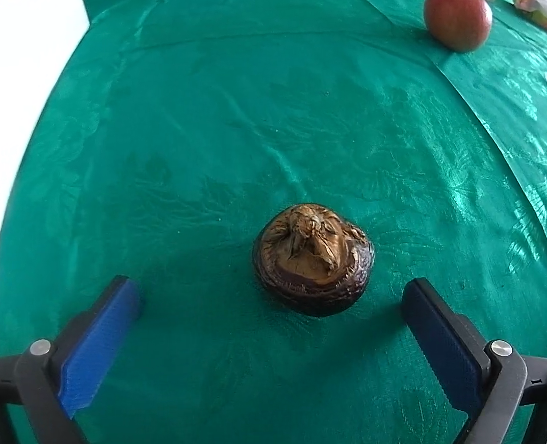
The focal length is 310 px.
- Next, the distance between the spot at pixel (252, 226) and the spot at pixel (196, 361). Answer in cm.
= 5.8
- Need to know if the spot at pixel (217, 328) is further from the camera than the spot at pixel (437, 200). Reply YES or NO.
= NO.
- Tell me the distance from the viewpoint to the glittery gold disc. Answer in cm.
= Not in frame.
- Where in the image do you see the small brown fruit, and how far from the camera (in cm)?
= (313, 259), 9.5 centimetres
